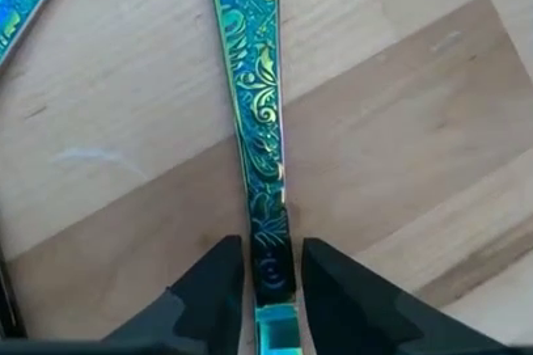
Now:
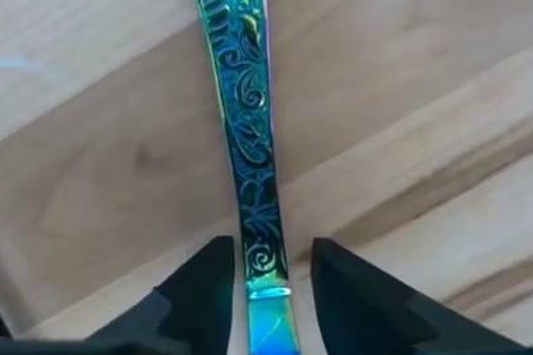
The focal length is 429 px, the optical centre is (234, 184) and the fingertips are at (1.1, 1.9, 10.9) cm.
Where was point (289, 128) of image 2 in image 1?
[338, 219]
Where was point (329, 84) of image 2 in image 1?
[372, 176]
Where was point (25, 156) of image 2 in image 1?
[94, 239]
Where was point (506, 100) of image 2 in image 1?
[526, 188]
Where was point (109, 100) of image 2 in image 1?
[176, 189]
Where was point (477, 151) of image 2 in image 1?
[507, 235]
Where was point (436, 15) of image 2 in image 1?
[460, 117]
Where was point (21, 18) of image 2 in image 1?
[104, 116]
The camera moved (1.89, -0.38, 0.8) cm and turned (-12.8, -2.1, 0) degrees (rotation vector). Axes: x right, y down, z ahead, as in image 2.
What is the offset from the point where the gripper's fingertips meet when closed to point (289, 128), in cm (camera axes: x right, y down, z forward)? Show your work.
In image 1: (338, 219)
Lens distortion: small
Corrected for the turn = (338, 219) rotated by (12.8, 2.1, 0) degrees = (356, 123)
Shift in x = 356 - 289 = 67 px
Pixels from centre = 356 - 234 = 122 px
Depth = (focal length * move right - pixels from centre * move ahead) / shift = (429 * 1.89 - 122 * 0.8) / 67 = (810.81 - 97.6) / 67 = 713.21 / 67 = 10.6 cm
Right of the camera = (x - centre x) * depth / focal length = (289 - 234) * 10.6 / 429 = 1.4 cm
Down from the camera = (y - centre y) * depth / focal length = (128 - 184) * 10.6 / 429 = -1.4 cm
Offset = (right, down, depth) - fingertips = (1.4, -1.4, 10.6) - (1.1, 1.9, 10.9) = (0.3, -3.3, -0.3) cm
If I closed now, would that point be between the fingertips? no
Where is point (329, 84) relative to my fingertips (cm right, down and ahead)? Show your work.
In image 1: (372, 176)
Lens distortion: small
Corrected for the turn = (372, 176) rotated by (12.8, 2.1, 0) degrees = (394, 77)
Shift in x = 394 - 329 = 65 px
Pixels from centre = 394 - 234 = 160 px
Depth = (focal length * move right - pixels from centre * move ahead) / shift = (429 * 1.89 - 160 * 0.8) / 65 = (810.81 - 128) / 65 = 682.81 / 65 = 10.5 cm
Right of the camera = (x - centre x) * depth / focal length = (329 - 234) * 10.5 / 429 = 2.3 cm
Down from the camera = (y - centre y) * depth / focal length = (84 - 184) * 10.5 / 429 = -2.4 cm
Offset = (right, down, depth) - fingertips = (2.3, -2.4, 10.5) - (1.1, 1.9, 10.9) = (1.2, -4.3, -0.4) cm
If I closed now, would that point be between the fingertips? no
